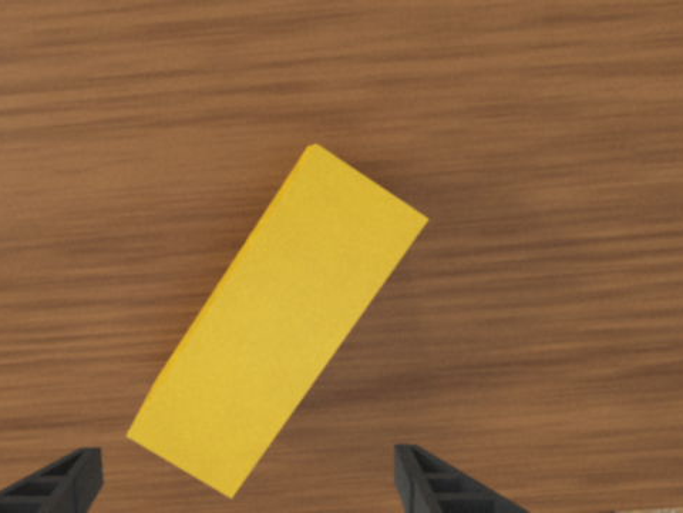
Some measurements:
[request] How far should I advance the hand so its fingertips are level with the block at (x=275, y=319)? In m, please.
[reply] 0.132 meters.
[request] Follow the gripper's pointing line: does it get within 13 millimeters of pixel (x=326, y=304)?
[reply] No.
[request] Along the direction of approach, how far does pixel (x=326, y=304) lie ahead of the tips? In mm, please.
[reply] 132 millimeters.
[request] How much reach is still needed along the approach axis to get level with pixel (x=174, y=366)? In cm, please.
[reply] 13.1 centimeters.
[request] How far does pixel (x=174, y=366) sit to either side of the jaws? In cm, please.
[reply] Left by 4.4 centimeters.
